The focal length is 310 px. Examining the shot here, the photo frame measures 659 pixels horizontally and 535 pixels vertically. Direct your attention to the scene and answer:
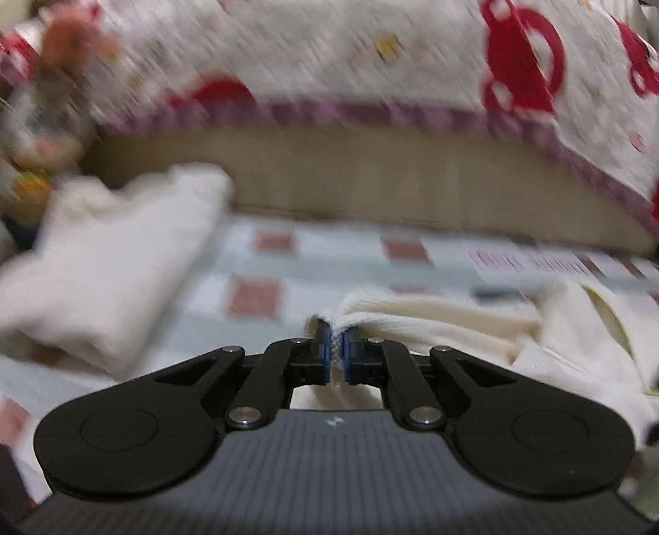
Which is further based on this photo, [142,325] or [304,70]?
[304,70]

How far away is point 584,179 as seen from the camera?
1.511 ft

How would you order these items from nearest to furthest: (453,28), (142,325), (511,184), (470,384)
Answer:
(470,384) < (142,325) < (453,28) < (511,184)

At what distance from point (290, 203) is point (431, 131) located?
27.9cm

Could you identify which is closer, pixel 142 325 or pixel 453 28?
pixel 142 325

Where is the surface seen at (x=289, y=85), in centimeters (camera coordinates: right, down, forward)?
(-6.7, -26.4, 42.5)

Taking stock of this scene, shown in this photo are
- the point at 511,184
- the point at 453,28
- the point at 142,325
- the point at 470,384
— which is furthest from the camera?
the point at 511,184

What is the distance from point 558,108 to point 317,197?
489mm

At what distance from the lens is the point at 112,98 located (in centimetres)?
42.9

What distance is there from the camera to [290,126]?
1.555 feet

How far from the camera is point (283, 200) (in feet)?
1.804

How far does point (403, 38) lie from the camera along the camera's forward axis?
38.1 centimetres

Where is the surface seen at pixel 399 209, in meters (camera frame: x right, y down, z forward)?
(0.122, -0.083, 0.546)

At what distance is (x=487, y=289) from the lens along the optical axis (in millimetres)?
408

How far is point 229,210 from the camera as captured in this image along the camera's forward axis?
0.506 metres

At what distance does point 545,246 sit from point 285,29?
2.076ft

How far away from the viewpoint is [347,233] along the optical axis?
518 millimetres

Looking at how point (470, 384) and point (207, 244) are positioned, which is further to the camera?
point (207, 244)

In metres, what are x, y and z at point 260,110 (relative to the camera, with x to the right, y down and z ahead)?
(-0.116, -0.234, 0.447)

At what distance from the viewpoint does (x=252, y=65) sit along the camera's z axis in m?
0.412

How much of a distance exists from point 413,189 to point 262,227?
0.273 m

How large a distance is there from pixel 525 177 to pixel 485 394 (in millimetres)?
565

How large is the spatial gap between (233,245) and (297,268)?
0.120 meters
